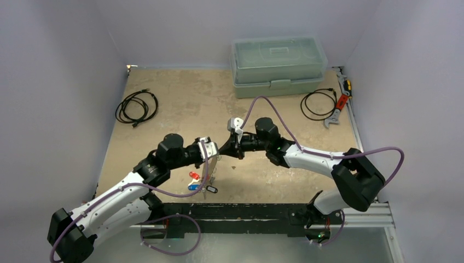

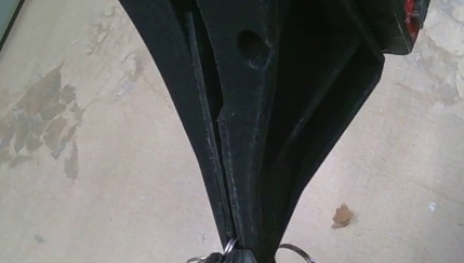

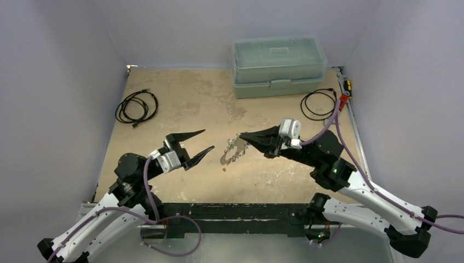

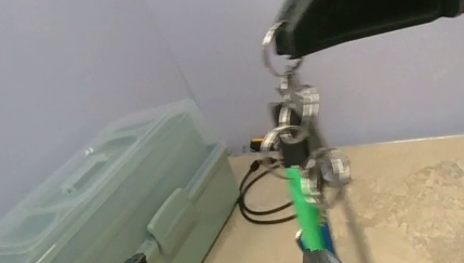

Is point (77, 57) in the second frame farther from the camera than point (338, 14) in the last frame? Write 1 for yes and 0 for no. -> 1
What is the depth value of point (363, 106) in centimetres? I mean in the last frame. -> 87.0 cm
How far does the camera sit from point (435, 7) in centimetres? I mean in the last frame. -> 21.4 cm
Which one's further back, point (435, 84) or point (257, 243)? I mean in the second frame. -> point (435, 84)
